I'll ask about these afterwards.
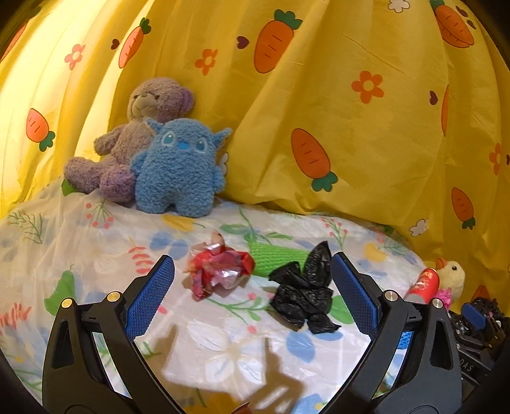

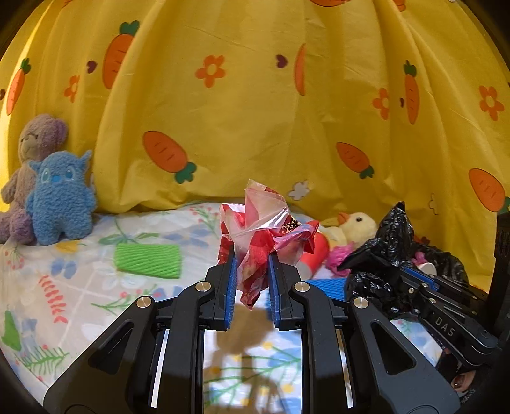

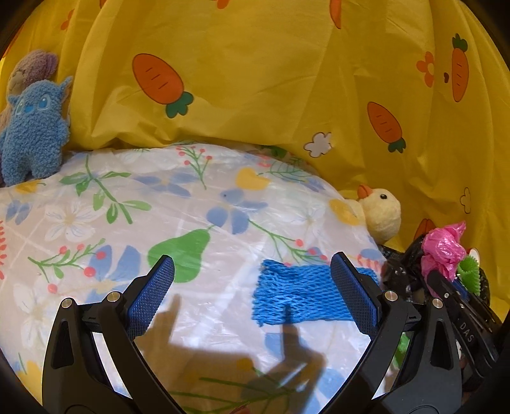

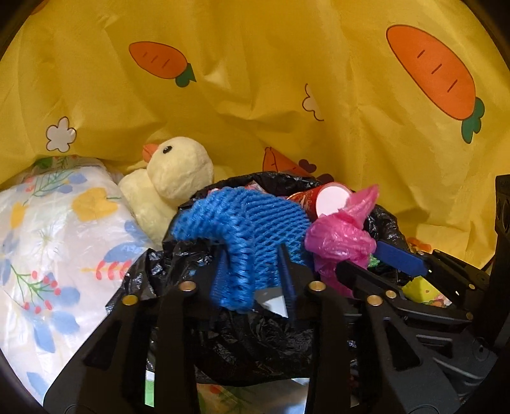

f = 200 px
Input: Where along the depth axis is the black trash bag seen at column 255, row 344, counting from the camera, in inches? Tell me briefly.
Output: Roughly 4.2 in.
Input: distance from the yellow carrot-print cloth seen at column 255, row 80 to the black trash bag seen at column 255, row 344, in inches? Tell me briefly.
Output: Roughly 14.6 in.
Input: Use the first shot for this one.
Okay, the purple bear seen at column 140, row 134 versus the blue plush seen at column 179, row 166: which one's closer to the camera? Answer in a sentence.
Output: The blue plush is closer to the camera.
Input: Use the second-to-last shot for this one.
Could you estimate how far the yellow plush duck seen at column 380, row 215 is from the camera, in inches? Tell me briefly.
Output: Maybe 15.0 in.
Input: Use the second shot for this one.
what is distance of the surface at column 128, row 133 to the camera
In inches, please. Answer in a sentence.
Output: It's 13.0 in away.
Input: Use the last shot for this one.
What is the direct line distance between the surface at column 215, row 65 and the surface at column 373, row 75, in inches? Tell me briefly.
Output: About 10.0 in, straight-line.
